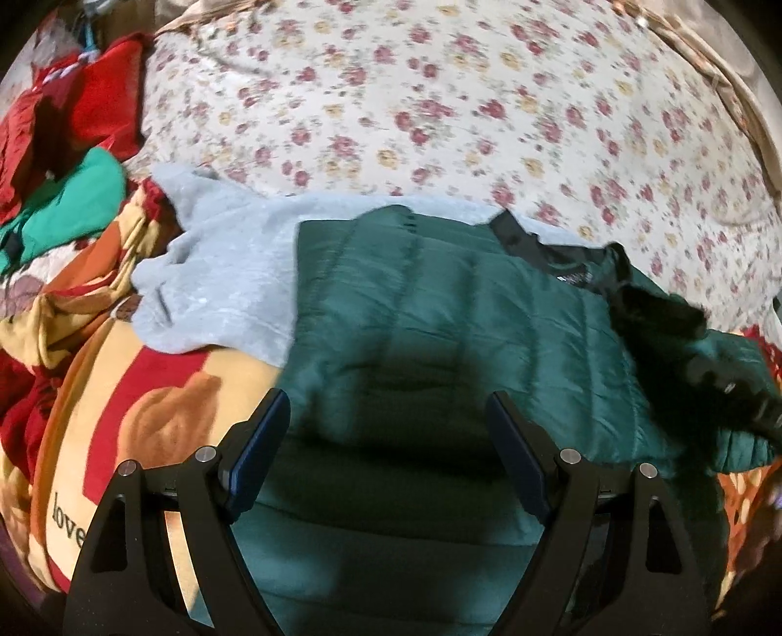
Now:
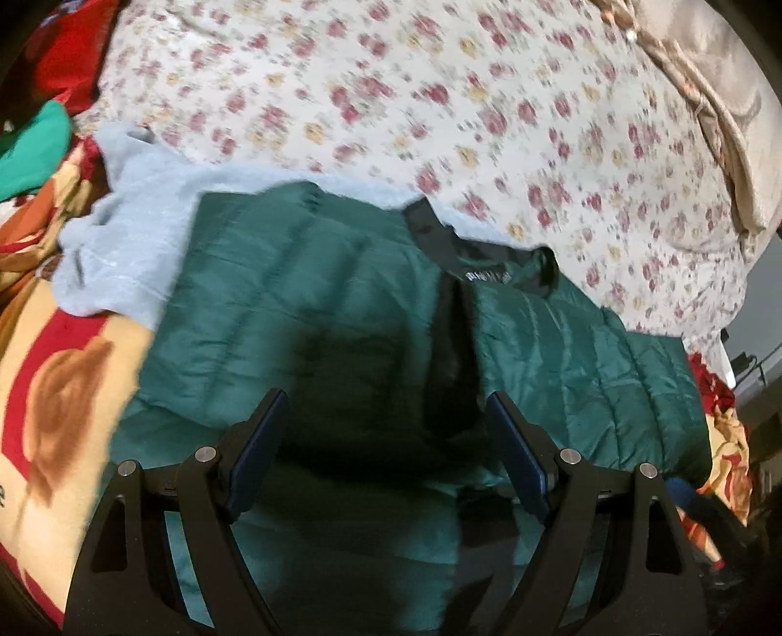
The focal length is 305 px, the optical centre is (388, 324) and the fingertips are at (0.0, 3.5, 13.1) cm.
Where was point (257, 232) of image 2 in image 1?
[373, 256]
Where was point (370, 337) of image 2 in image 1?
[504, 342]
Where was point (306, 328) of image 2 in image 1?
[443, 342]
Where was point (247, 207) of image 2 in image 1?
[354, 232]
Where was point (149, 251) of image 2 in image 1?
[248, 283]
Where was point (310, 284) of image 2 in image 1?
[440, 301]
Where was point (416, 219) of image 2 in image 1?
[503, 231]
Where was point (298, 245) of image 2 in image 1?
[416, 265]
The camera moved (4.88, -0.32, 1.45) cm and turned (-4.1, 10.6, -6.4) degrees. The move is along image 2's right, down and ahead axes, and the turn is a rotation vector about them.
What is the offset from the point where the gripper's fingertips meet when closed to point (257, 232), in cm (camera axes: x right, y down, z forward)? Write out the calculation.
Match in image 1: (373, 256)
Lens distortion: too large to triangulate
Depth by eye ≈ 19.3 cm
Right of the camera ≈ -9.2 cm
Down from the camera ≈ -6.5 cm
Offset = (right, down, depth) - fingertips = (-9.2, -6.5, 19.3) - (0.0, 3.5, 13.1) = (-9.2, -10.0, 6.2) cm
Between the fingers? no
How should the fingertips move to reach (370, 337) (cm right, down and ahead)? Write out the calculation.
Match in image 1: (504, 342)
Lens distortion: small
With the camera's turn undone = (504, 342) rotated by (4.1, -10.6, 6.4) degrees = (442, 329)
Disparity in x = 442 - 370 = 72 px
Pixels from centre = 442 - 388 = 54 px
Depth = (focal length × move right - pixels from centre × move ahead) / disparity = (305 × 4.88 - 54 × 1.45) / 72 = (1488.4 - 78.3) / 72 = 1410.1 / 72 = 19.6 cm
Right of the camera = (x - centre x) × depth / focal length = (370 - 388) × 19.6 / 305 = -1.2 cm
Down from the camera = (y - centre y) × depth / focal length = (337 - 324) × 19.6 / 305 = 0.8 cm
Offset = (right, down, depth) - fingertips = (-1.2, 0.8, 19.6) - (0.0, 3.5, 13.1) = (-1.2, -2.7, 6.5) cm
Between the fingers? no
